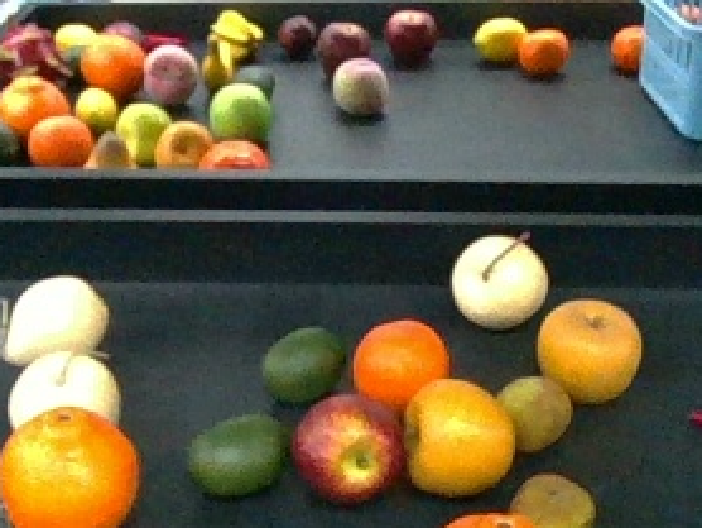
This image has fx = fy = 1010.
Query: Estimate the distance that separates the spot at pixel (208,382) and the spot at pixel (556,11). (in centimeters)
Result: ~112.6 centimeters.
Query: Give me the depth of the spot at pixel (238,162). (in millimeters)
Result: ~1124 millimeters.
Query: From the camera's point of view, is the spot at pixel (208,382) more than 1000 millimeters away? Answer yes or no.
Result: No.
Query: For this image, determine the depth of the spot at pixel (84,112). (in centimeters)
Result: ~129.0 centimeters.
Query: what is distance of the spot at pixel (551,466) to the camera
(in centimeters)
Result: ~75.7 centimeters.
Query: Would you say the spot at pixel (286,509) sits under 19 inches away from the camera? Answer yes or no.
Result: No.
